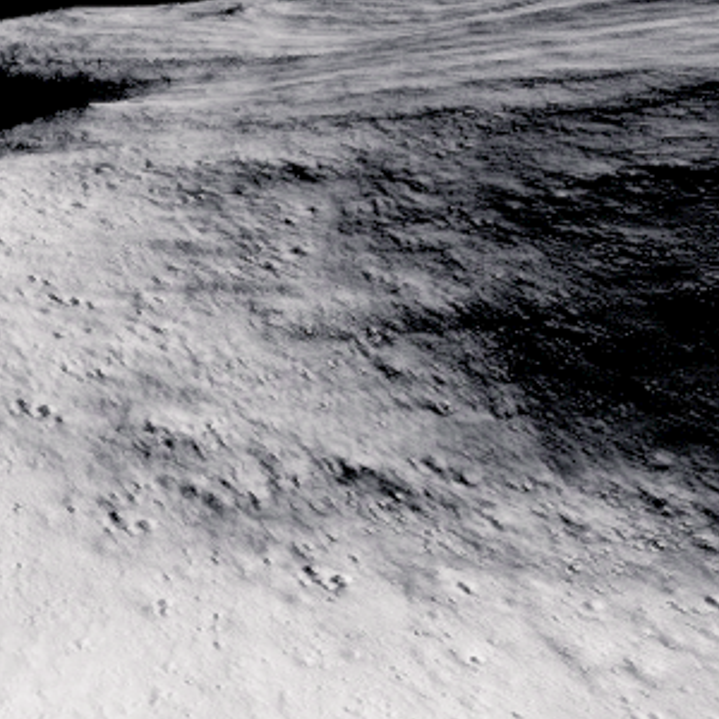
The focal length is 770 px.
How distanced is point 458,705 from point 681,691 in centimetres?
634

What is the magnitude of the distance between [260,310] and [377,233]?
12912mm

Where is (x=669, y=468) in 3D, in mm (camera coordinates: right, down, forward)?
(13543, 4446, 33972)

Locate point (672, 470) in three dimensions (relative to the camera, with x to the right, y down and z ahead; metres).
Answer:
(13.57, 4.52, 33.79)

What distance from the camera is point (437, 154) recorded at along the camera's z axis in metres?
68.8

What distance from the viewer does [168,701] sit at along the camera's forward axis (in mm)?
24007

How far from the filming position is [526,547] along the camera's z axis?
3137 centimetres

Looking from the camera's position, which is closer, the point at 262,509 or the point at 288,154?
the point at 262,509

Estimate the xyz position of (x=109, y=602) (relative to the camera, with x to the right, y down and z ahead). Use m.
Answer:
(-8.05, 7.52, 27.95)

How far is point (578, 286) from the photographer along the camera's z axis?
153 feet

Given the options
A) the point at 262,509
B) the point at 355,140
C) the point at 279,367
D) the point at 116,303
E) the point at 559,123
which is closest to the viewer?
the point at 262,509

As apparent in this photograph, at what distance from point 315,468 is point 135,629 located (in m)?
10.7

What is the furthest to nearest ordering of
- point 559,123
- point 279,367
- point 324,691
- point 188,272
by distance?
point 559,123, point 188,272, point 279,367, point 324,691

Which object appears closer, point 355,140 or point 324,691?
point 324,691

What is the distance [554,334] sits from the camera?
43236mm

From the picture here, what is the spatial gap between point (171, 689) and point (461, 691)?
8.24 metres

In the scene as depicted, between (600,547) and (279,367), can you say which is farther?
(279,367)

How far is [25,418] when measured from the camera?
120 feet

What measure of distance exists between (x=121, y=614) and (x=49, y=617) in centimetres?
212

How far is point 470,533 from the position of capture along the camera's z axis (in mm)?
32352

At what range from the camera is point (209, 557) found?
101 feet

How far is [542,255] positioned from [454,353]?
12079 mm

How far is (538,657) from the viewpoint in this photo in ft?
83.7
